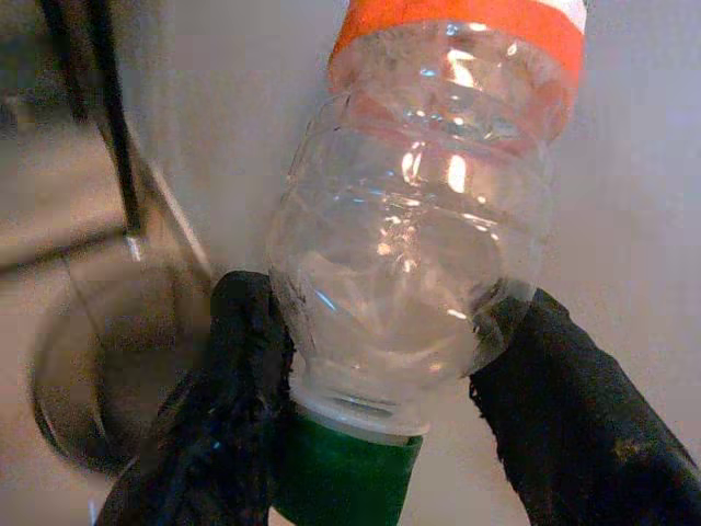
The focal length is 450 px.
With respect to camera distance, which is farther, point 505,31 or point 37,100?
point 37,100

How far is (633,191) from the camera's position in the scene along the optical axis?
170mm

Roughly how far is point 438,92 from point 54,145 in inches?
37.96

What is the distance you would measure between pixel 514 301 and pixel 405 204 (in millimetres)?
25

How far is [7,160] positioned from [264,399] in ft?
3.175

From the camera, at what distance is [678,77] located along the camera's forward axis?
0.481 ft

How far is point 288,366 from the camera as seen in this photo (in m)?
0.076

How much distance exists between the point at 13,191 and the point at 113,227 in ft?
0.573

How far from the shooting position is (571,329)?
72 millimetres

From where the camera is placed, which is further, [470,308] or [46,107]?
[46,107]

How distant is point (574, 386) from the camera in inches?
2.55

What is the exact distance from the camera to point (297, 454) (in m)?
0.074

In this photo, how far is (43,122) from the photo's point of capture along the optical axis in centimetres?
83.5

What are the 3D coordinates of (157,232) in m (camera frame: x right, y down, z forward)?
(-0.363, -0.047, 0.831)

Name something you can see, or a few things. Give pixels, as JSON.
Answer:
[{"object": "clear plastic bottle", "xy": [422, 242]}]

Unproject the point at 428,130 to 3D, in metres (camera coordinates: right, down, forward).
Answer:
(0.012, -0.020, 0.070)

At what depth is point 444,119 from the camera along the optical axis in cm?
6.9
